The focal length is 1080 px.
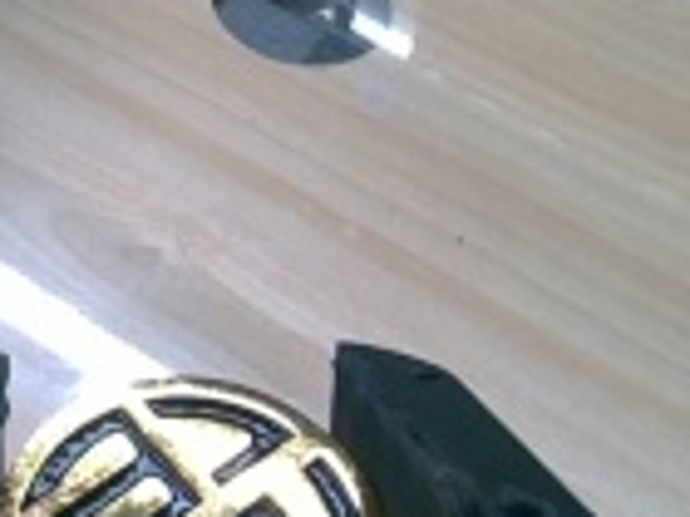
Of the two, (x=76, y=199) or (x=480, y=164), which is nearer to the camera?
(x=76, y=199)

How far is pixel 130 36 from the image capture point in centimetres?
29.4

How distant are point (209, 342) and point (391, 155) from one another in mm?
75

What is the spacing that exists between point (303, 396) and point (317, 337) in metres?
0.02

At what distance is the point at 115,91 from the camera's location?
282 mm

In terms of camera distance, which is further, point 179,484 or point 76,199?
point 76,199

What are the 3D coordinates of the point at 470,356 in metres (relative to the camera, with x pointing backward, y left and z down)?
(-0.259, -0.027, 0.023)

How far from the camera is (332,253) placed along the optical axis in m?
0.27

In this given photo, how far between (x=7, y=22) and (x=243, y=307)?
109 millimetres

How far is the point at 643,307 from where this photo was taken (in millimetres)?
278

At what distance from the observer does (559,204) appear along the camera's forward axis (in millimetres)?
291

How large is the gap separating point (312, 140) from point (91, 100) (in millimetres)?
58

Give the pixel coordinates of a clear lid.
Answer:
(618, 233)

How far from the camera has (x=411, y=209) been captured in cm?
28.0

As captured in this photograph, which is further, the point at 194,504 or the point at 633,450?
the point at 633,450

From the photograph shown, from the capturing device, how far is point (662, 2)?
1.128 feet

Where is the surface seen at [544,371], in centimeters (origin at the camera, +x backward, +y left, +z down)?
(-26.1, -4.4, 2.6)

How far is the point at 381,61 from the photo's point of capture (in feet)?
1.01
